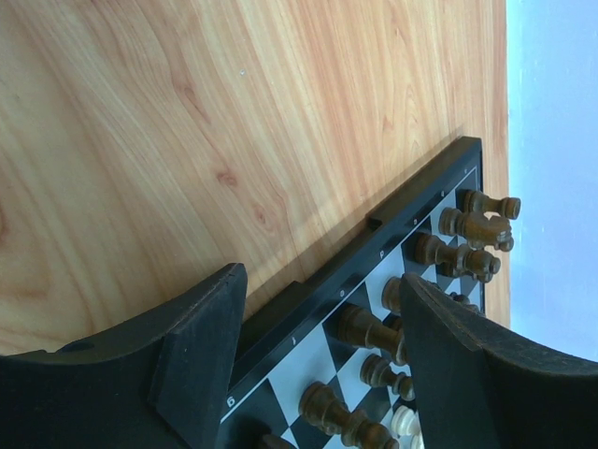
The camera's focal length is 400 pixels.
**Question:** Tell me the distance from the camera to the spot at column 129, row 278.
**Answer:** 125mm

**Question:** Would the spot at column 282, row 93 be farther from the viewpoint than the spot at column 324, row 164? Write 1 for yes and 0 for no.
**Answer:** 0

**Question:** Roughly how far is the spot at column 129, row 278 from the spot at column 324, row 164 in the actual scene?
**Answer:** 92mm

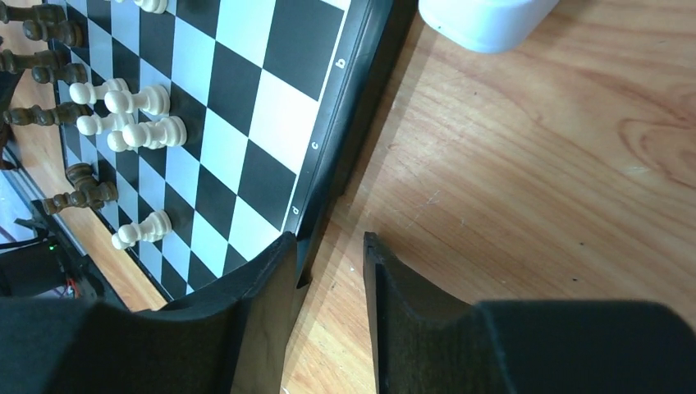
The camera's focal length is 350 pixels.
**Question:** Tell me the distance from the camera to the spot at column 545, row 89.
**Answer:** 100mm

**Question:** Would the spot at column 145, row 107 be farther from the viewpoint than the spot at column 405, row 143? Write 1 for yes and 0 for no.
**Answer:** 1

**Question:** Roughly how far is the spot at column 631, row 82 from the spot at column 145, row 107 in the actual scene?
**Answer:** 202mm

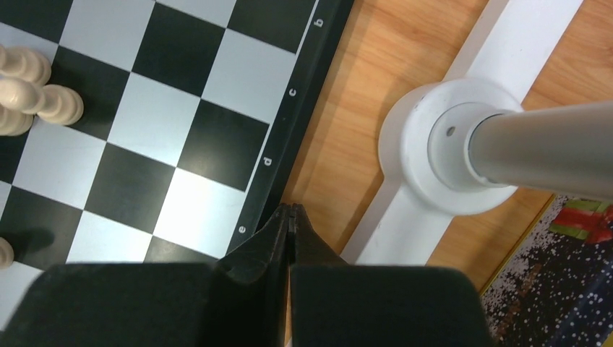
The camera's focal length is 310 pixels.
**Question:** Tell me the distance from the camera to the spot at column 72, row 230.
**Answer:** 134mm

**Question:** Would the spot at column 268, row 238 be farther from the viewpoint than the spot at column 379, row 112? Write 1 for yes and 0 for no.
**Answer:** 0

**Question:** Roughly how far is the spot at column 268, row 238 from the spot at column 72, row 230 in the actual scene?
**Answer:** 97mm

